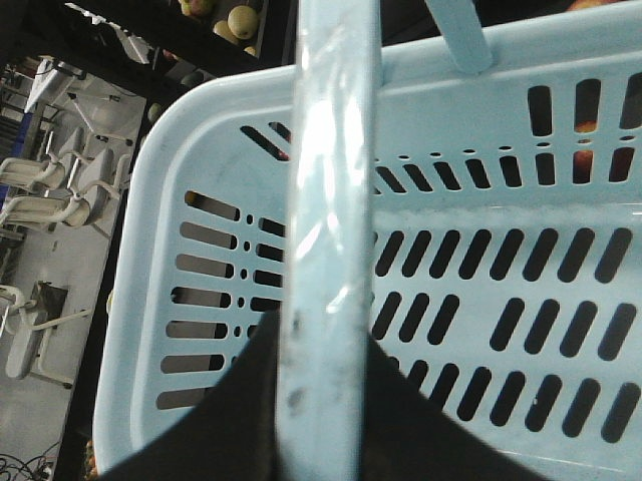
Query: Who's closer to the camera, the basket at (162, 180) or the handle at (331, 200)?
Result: the handle
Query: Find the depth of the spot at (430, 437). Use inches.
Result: 2.6 inches
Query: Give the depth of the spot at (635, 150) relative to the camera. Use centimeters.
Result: 21.4 centimeters
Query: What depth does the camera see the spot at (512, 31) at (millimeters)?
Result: 166 millimeters
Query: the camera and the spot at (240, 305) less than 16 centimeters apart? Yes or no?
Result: no
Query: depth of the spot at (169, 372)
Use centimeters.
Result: 26.0 centimeters
